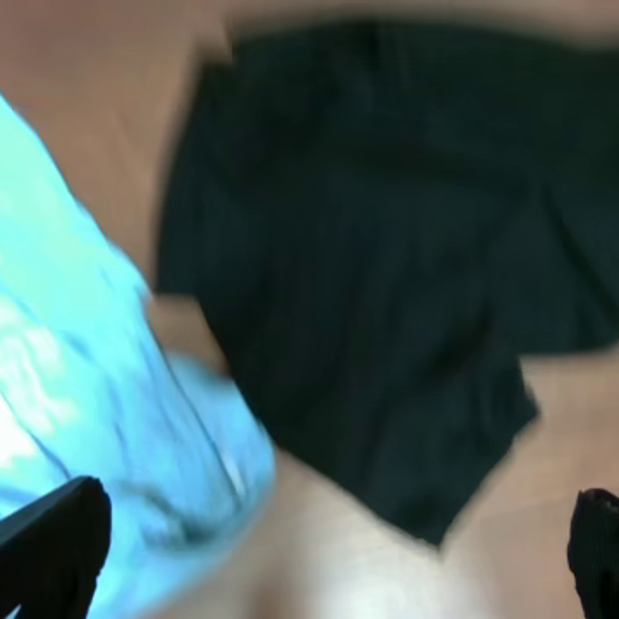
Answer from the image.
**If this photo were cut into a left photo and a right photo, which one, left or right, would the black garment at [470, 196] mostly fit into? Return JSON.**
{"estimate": "right"}

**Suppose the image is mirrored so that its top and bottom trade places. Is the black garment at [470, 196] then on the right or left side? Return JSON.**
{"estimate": "right"}

